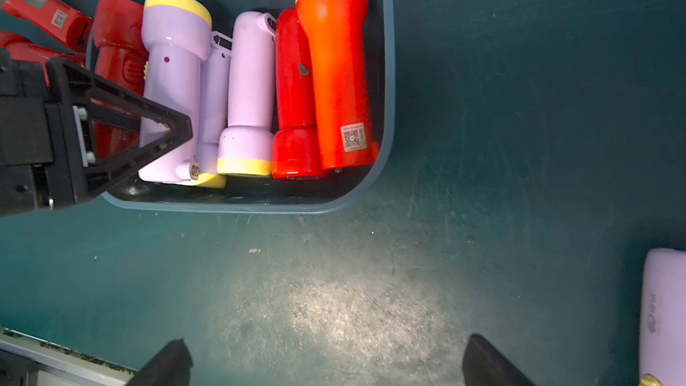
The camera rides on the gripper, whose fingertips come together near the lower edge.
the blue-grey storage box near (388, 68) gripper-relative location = right: 4.1 cm, up: 6.5 cm, forward: 12.5 cm
